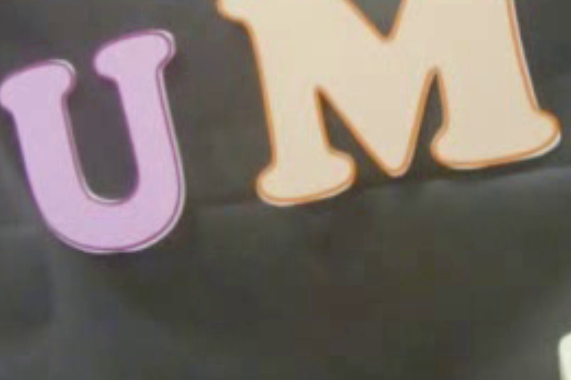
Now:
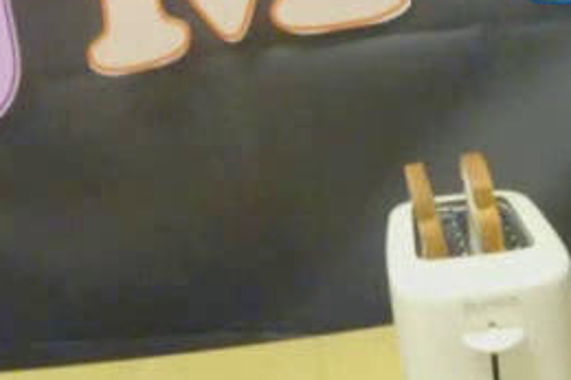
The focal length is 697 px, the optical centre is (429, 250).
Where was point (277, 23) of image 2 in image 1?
[438, 158]
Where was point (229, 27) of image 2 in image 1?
[392, 162]
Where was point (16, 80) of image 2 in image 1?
[180, 203]
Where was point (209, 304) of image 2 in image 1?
out of view
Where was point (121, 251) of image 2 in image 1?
[286, 365]
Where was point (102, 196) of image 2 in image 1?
[268, 314]
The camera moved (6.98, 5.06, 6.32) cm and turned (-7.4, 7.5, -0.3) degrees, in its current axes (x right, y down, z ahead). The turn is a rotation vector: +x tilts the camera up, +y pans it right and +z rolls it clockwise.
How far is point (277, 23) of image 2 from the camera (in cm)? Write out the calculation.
Same point in image 1: (438, 158)
Lens distortion: too large to triangulate
Depth by eye: about 68.3 cm
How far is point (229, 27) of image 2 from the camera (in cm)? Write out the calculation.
Same point in image 1: (392, 162)
Lens distortion: too large to triangulate
Depth by eye: about 68.0 cm
